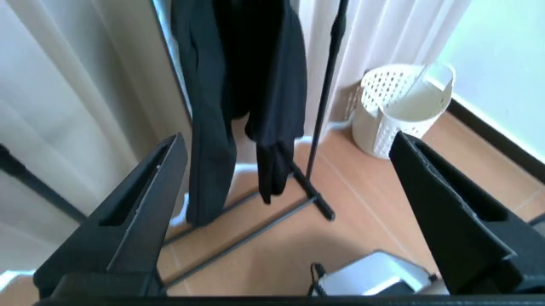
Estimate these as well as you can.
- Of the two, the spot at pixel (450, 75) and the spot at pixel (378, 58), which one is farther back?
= spot at pixel (450, 75)
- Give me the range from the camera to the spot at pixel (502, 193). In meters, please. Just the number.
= 1.30
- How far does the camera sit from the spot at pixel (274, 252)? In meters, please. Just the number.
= 1.16
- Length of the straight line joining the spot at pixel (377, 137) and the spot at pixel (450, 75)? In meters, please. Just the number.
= 0.51
